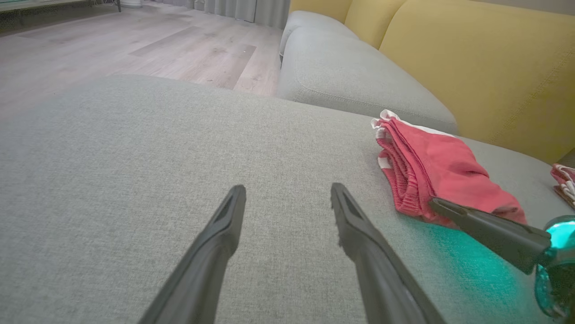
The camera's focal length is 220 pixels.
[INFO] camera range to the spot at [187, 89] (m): 0.373
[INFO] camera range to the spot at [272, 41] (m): 2.546
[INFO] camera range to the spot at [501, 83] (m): 0.611
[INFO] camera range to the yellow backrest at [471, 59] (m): 0.728
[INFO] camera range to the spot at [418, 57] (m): 1.024
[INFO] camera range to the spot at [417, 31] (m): 1.075
